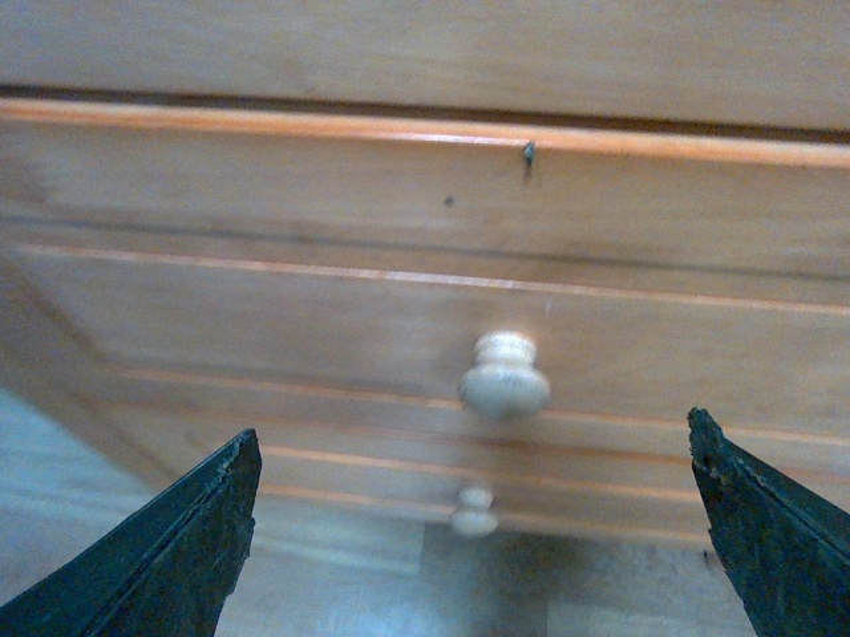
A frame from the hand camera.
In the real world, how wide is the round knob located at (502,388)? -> The span of the round knob located at (502,388) from edge to edge is 2.1 centimetres.
